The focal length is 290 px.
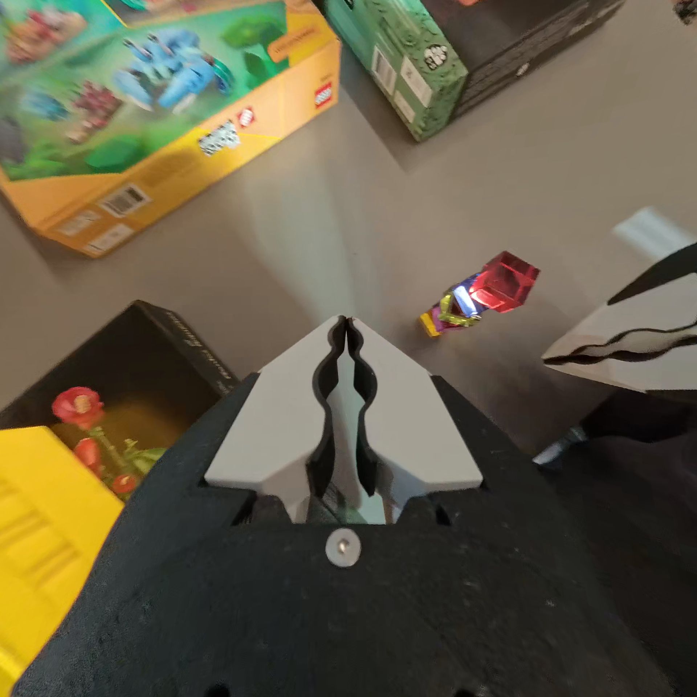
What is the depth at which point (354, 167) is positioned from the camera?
29.4 centimetres

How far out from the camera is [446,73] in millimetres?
243

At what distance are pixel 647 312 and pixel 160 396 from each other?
0.317 meters

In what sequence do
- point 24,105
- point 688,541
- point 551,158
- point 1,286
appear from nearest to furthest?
1. point 688,541
2. point 24,105
3. point 1,286
4. point 551,158

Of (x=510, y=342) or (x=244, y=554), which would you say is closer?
(x=244, y=554)

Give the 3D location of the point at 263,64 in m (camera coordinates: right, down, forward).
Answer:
(-0.067, -0.226, 0.233)

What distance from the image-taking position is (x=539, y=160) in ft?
1.006

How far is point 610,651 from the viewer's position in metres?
0.042

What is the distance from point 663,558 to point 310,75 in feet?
1.364

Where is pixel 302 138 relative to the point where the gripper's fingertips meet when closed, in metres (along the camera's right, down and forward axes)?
(-0.046, -0.196, 0.140)

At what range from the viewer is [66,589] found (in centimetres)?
13.6

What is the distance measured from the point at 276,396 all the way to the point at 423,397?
0.044 metres

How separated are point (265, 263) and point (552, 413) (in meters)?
0.317

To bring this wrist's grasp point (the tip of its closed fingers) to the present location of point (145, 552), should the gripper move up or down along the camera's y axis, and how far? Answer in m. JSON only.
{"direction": "down", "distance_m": 0.051}

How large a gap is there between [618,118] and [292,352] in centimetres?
45.1

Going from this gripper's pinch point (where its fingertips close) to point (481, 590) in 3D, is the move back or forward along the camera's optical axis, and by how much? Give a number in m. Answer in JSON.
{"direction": "back", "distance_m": 0.107}

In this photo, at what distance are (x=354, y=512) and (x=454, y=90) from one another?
1.261 ft

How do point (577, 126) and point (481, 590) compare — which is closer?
point (481, 590)

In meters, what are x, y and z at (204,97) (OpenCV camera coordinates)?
(-0.112, -0.196, 0.228)

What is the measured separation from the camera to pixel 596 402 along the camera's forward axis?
29.2 cm

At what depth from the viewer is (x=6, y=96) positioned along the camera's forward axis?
0.216 meters

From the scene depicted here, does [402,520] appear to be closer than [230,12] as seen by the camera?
Yes

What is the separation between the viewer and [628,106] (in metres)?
0.317

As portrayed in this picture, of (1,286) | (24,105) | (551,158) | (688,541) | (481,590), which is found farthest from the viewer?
(551,158)

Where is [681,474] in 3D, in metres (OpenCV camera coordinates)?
(0.211, 0.080, 0.185)

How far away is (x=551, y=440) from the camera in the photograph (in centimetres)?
28.7

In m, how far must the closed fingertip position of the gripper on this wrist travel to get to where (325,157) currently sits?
0.228
